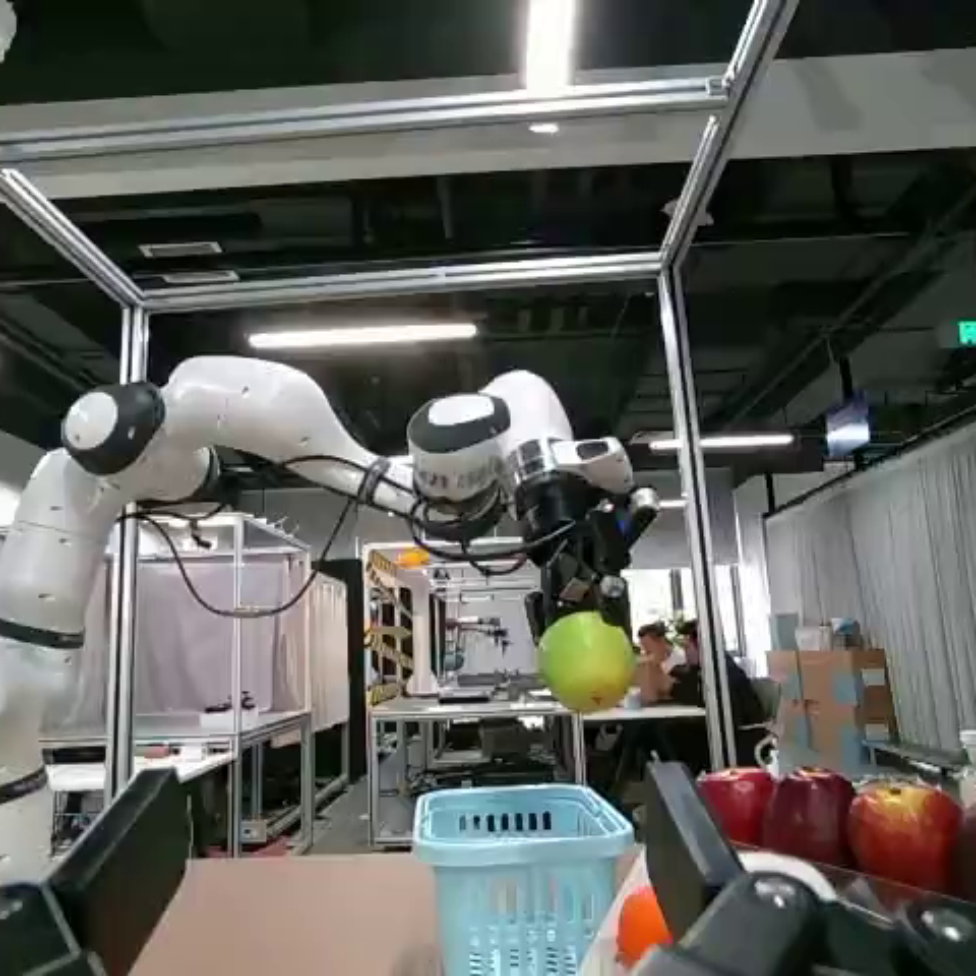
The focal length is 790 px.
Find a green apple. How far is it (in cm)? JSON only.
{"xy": [586, 655], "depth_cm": 69.0}
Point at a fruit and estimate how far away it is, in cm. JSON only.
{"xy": [901, 824], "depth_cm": 50.5}
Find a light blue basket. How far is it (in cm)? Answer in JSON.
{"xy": [523, 855], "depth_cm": 76.7}
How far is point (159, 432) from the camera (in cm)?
83.0
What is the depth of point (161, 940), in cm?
103.5
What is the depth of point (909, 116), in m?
2.66
